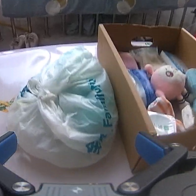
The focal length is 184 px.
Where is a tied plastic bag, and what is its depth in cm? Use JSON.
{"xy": [67, 109], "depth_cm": 31.8}
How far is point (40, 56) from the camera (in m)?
0.59
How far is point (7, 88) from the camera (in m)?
0.48
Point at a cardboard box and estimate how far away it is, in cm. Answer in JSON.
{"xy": [124, 92], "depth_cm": 31.6}
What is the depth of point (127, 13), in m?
1.48
